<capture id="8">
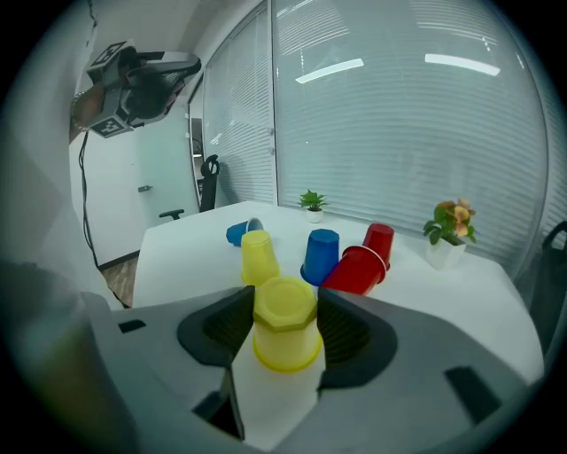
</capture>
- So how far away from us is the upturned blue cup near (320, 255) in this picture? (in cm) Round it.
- 19cm
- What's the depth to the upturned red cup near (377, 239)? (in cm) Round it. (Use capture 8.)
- 20cm
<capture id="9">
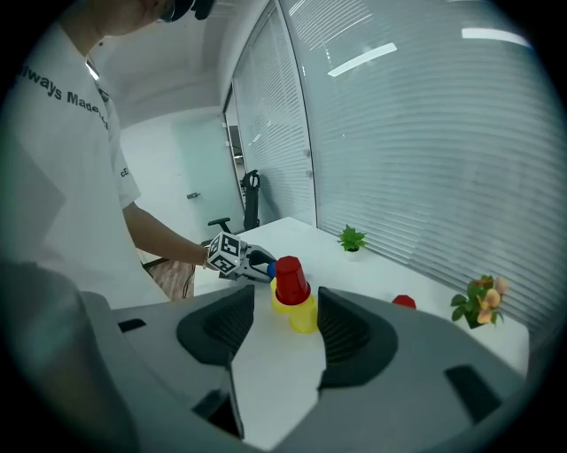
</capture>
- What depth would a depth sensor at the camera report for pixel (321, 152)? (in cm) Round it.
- 52cm
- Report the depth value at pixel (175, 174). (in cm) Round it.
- 177cm
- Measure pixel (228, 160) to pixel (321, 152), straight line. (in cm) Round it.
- 209cm
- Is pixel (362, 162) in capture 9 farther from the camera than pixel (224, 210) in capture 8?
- No
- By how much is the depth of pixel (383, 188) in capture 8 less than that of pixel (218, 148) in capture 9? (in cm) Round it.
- 159cm
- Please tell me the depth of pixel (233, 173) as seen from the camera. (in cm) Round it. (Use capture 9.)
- 219cm
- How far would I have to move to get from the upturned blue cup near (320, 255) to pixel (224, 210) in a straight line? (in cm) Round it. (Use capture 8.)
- 61cm
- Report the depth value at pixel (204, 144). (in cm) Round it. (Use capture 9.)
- 183cm
